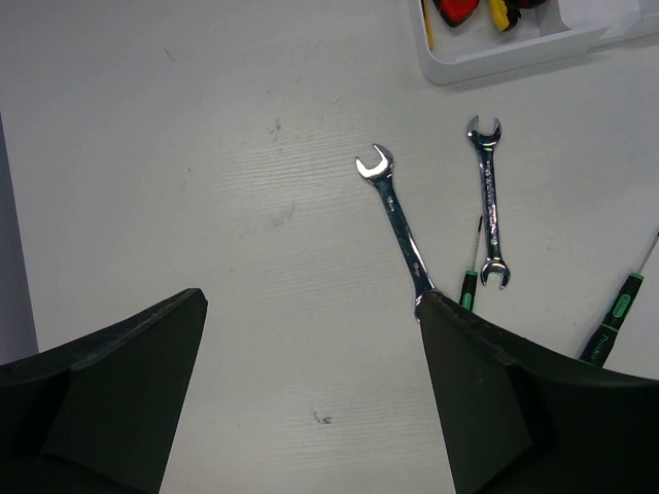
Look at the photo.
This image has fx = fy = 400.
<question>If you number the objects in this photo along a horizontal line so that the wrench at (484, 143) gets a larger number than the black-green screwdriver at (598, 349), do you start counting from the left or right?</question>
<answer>right</answer>
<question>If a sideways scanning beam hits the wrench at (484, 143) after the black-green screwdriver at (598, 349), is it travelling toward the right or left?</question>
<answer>left</answer>
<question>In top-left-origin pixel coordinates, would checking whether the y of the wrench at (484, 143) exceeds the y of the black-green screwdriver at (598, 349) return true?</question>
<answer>no</answer>
